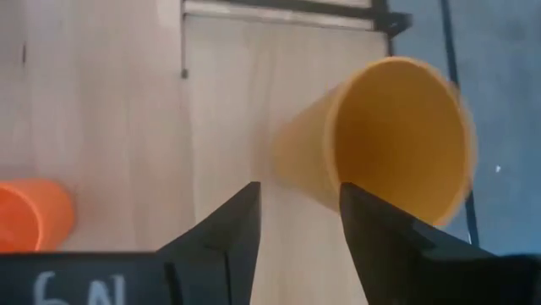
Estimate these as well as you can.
Input: What is the distance between the camera and point [349, 184]? A rough figure will do. Spell it out.
Output: Ten centimetres
Input: what depth is point [60, 212] at
A rough figure will do. Spell it out.
Output: Twenty-eight centimetres
Input: Please report the distance between the lens and point [243, 274]. A rough figure will do. Spell it out.
Output: Eight centimetres
Input: How far away from the viewer does point [22, 44] sit? A rough figure will do. Spell it out.
Output: Thirty centimetres
Input: depth of point [363, 217]
A rough figure will do. Spell it out.
Output: Eight centimetres
Input: How much distance separates the camera from point [31, 57]? A rough figure will do. Spell it out.
Output: Thirty-one centimetres
Input: Could you check if point [170, 181] is closer to the camera than 20 centimetres? Return a boolean.
Output: False
